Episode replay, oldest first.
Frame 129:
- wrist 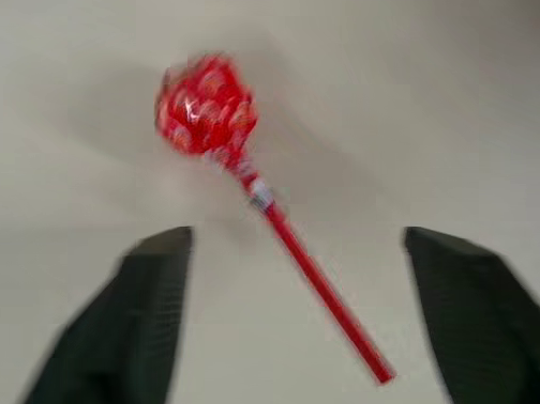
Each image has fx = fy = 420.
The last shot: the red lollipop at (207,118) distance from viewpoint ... 14 centimetres
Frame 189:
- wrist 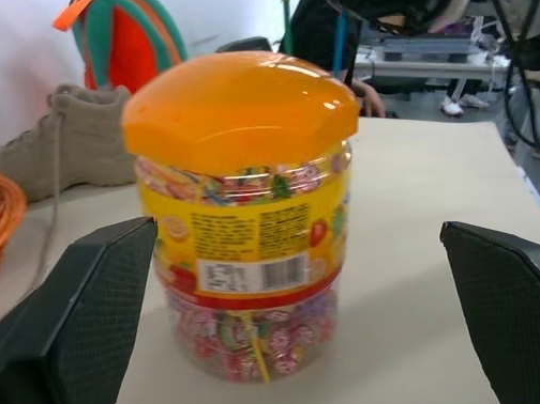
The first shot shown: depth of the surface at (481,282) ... 7 centimetres
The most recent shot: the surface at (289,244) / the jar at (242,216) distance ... 3 centimetres
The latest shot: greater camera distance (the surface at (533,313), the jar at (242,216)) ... the jar at (242,216)
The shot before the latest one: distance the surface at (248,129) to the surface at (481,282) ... 9 centimetres
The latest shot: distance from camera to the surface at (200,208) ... 22 centimetres
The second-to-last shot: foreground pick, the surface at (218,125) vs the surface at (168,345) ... the surface at (168,345)
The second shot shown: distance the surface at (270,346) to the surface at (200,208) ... 12 centimetres
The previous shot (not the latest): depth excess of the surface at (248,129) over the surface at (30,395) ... 8 centimetres
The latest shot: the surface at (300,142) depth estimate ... 21 centimetres
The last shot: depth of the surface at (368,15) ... 29 centimetres
